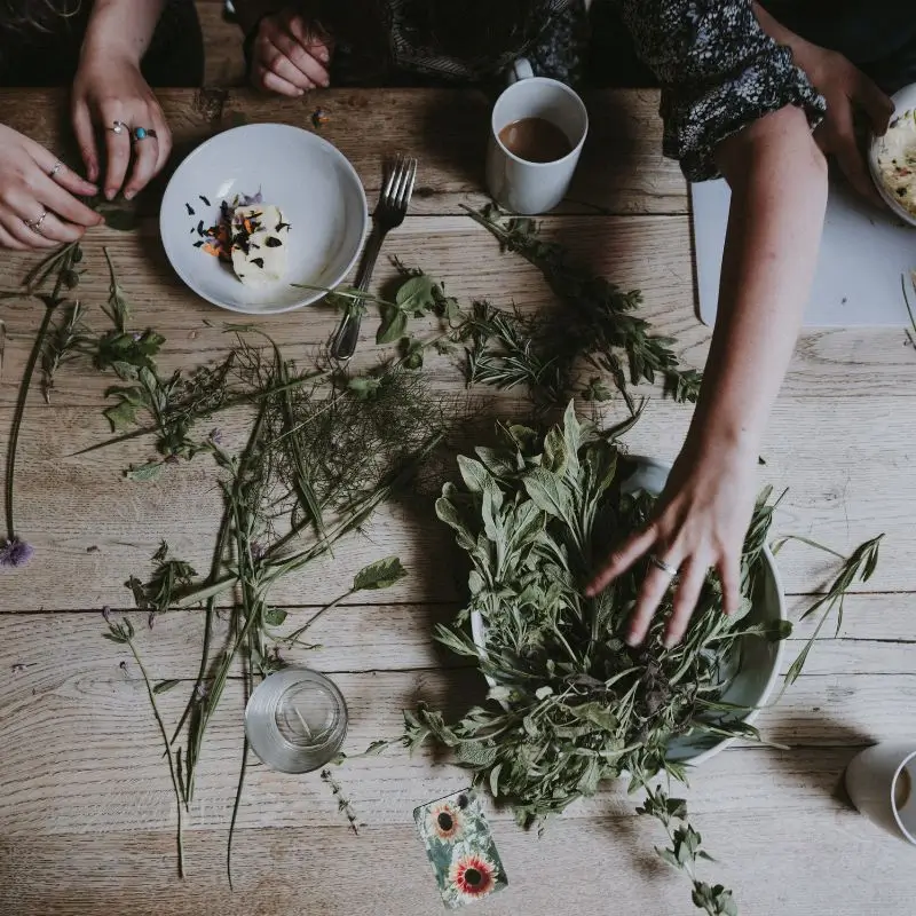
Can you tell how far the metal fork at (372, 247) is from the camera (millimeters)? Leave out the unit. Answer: 971
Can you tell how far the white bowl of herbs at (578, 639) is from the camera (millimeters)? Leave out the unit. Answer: 878
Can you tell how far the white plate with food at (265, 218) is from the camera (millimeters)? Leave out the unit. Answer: 960
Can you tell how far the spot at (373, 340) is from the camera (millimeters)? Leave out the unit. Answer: 963
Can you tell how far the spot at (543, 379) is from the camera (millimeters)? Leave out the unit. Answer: 952
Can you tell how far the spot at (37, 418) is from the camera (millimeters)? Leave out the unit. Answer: 950
